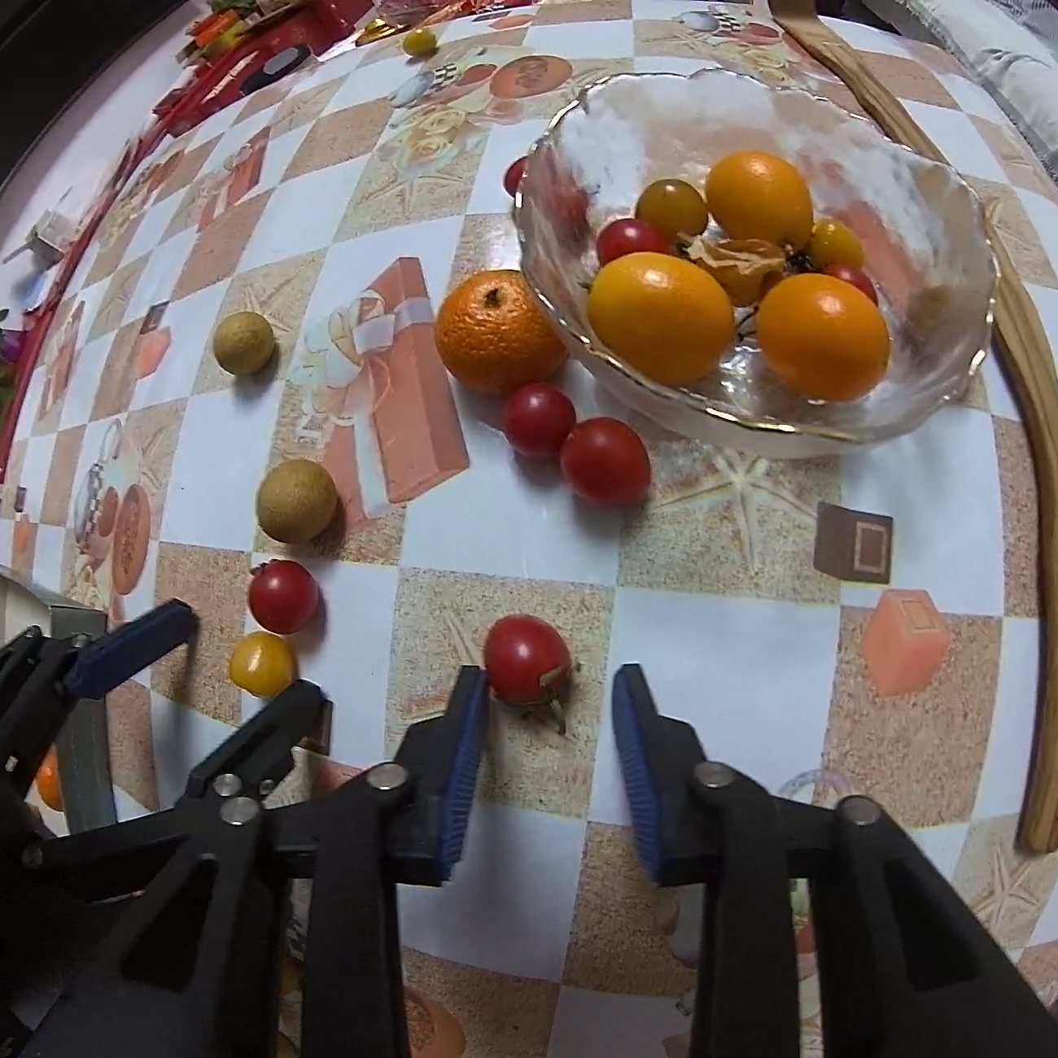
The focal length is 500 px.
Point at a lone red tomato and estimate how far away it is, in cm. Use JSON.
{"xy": [526, 657], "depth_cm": 11.6}
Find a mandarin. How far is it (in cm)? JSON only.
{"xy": [497, 332], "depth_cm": 11.8}
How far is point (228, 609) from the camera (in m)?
0.159
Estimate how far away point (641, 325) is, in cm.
10.7
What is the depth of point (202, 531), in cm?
16.6
